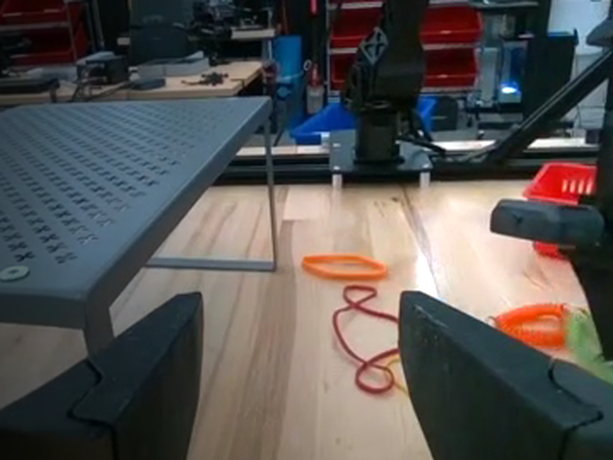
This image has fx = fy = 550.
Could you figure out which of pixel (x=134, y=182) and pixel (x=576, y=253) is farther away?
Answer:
pixel (x=576, y=253)
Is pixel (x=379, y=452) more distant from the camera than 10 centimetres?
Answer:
yes
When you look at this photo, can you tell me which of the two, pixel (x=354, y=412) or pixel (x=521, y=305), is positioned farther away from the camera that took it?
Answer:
pixel (x=521, y=305)
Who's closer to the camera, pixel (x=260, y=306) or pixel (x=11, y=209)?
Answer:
pixel (x=11, y=209)
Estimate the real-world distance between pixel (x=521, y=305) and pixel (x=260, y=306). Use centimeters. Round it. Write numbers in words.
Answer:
twenty centimetres
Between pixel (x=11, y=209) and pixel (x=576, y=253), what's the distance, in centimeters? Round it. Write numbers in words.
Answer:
thirty-one centimetres
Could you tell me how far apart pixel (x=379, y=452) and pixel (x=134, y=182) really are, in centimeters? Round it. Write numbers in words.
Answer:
twenty centimetres
